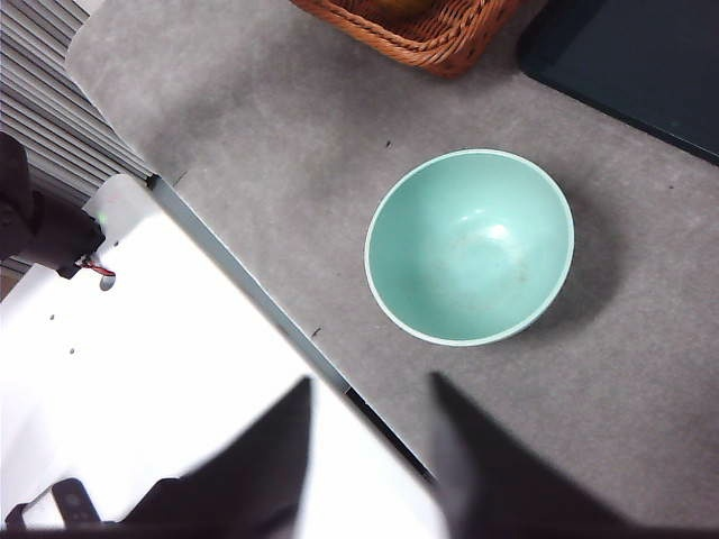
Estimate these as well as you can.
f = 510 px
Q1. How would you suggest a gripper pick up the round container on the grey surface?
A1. Pinch its rim gently from above

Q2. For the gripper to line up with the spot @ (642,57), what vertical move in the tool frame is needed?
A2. 8.0 centimetres up

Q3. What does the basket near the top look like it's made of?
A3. Brown woven wicker

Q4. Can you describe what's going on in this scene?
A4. A mint-green bowl sits on a mottled grey surface, with part of a brown basket and a dark flat object near the top. On the left are a bright white panel and some black equipment, and dark blurry gripper fingers poke in from the bottom.

